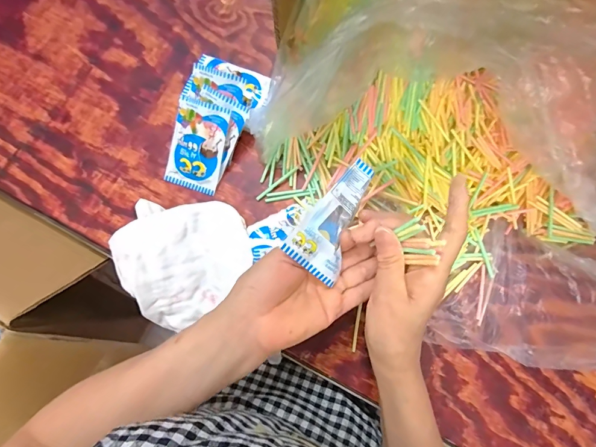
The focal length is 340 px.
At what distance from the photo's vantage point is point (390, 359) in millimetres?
262

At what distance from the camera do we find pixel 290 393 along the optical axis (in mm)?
386

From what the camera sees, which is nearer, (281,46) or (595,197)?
(595,197)

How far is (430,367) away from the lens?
368 mm

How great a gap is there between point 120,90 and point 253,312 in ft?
1.218

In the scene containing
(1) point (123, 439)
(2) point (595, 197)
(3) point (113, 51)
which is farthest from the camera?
(3) point (113, 51)

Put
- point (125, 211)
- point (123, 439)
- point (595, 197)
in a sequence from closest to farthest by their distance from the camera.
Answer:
point (123, 439) < point (595, 197) < point (125, 211)

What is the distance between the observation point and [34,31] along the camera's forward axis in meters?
0.500

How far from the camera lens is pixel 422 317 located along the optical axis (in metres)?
0.251

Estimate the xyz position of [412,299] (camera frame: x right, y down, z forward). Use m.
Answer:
(0.088, 0.057, 0.253)

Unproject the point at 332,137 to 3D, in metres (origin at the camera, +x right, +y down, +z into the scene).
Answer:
(0.043, -0.101, 0.403)

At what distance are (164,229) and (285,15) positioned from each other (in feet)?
0.846

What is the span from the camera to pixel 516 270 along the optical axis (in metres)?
0.373

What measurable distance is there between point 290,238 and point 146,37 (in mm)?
390

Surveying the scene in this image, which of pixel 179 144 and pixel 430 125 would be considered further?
pixel 179 144

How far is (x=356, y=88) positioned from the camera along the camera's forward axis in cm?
35.1

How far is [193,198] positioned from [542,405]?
1.519ft

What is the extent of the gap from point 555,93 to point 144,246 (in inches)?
16.57

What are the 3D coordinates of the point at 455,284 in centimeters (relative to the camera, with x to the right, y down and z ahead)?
(18.1, 6.9, 37.6)

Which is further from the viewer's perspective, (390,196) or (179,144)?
(179,144)

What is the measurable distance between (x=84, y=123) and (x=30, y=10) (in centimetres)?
19.0

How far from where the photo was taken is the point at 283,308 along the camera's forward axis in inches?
10.93

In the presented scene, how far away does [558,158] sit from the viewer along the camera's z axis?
0.994ft
